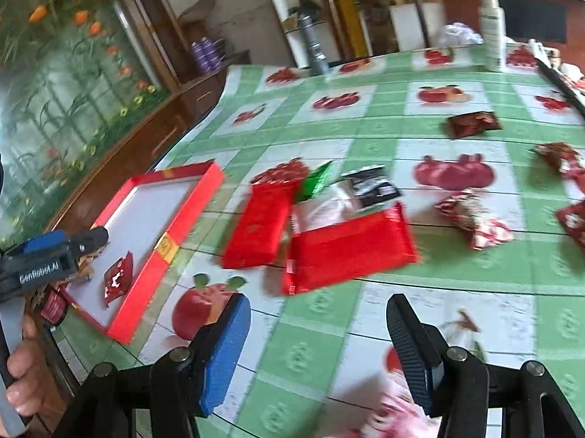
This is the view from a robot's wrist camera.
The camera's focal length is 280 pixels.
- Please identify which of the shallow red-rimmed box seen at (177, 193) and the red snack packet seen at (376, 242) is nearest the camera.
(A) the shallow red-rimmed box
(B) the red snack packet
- (B) the red snack packet
